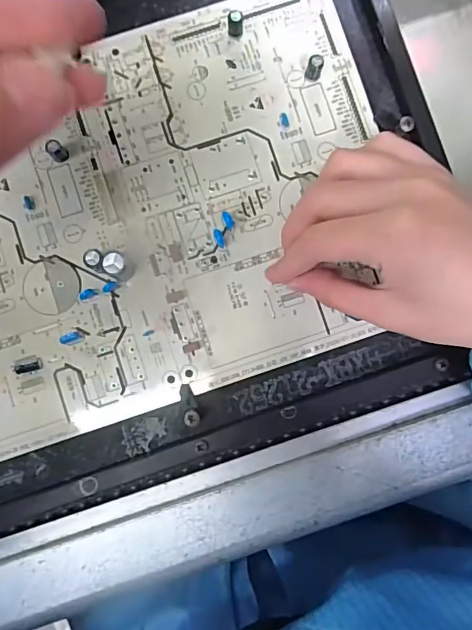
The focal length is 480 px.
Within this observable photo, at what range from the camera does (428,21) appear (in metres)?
0.370

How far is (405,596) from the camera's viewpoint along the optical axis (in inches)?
9.03

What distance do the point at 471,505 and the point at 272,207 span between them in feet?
0.985

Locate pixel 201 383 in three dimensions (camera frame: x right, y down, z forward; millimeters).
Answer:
(-18, 36, 250)

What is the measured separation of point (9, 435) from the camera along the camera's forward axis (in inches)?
9.78

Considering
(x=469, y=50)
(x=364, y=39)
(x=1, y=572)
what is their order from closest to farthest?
1. (x=1, y=572)
2. (x=364, y=39)
3. (x=469, y=50)

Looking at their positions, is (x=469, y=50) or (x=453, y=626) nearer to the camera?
(x=453, y=626)

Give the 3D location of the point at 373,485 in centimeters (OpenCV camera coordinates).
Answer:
(6.9, 8.5, 23.8)

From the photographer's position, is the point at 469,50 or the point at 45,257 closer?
the point at 45,257

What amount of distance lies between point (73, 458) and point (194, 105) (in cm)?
19.8

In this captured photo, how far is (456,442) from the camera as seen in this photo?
0.788 ft

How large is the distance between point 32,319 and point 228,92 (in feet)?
0.528

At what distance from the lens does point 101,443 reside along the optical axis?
249mm

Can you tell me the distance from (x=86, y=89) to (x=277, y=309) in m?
0.148

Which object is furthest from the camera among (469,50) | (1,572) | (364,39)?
(469,50)

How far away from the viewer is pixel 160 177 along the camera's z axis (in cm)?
25.8

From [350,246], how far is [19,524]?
0.219m

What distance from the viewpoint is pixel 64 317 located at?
25.2cm

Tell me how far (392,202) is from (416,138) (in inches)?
3.40

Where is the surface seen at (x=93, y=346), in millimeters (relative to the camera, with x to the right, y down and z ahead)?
(-75, 17, 251)

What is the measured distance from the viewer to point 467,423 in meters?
0.240

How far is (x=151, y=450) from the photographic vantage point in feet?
0.813

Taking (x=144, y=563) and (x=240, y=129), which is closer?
(x=144, y=563)
